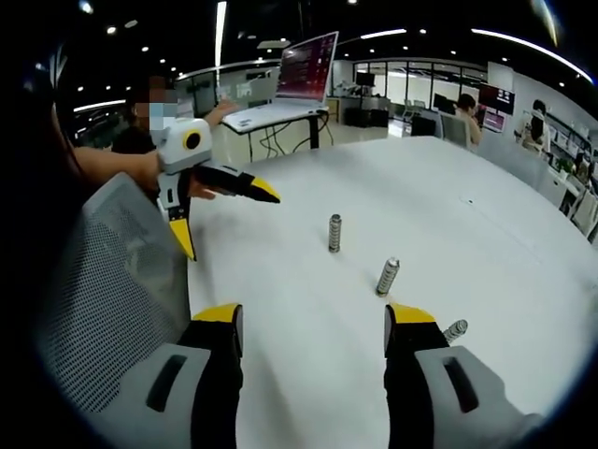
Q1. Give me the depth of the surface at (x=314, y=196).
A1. 15.7in.

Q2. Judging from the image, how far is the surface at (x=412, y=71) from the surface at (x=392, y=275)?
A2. 250.8in.

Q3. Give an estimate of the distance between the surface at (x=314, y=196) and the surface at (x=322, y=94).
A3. 11.7in.

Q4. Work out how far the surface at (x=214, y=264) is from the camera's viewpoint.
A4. 10.5in.

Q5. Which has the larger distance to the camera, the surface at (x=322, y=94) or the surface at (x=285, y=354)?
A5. The surface at (x=322, y=94).

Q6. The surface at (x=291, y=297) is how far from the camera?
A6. 8.7in.

